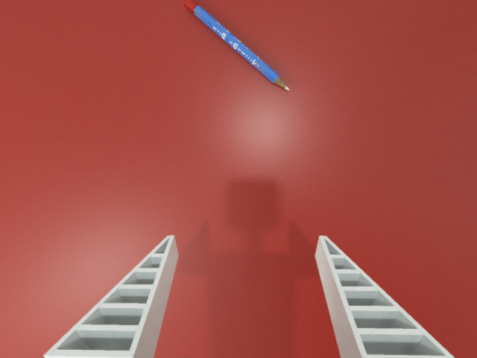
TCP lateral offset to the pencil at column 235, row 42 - Left 11 mm.
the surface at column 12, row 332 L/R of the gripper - Left.
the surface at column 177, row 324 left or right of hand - Left.
